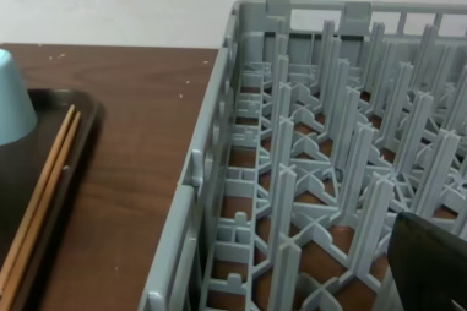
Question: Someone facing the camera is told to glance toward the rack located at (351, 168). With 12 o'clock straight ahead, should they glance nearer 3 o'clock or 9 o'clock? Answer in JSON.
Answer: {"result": "9 o'clock"}

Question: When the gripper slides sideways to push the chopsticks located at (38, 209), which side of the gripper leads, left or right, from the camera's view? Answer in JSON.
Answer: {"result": "left"}

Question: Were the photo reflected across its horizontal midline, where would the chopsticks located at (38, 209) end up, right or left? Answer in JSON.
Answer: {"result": "left"}

